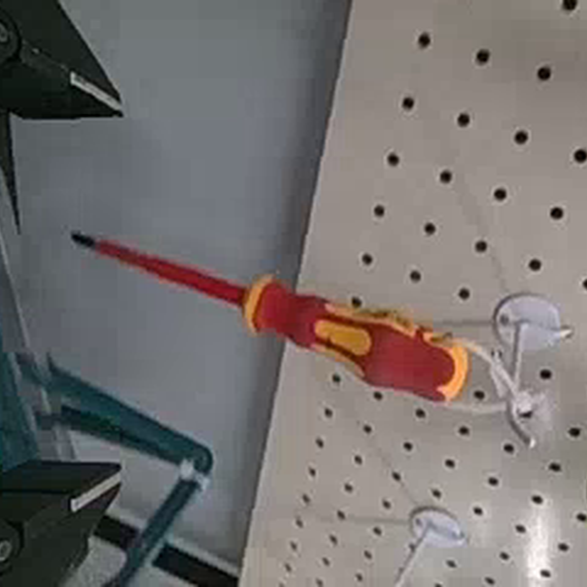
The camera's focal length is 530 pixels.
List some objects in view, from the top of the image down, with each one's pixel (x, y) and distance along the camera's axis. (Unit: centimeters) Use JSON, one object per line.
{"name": "white pegboard hook", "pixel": [524, 324], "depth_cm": 28.4}
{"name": "red and yellow screwdriver", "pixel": [385, 348], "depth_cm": 21.4}
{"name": "white pegboard hook", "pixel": [431, 527], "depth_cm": 36.7}

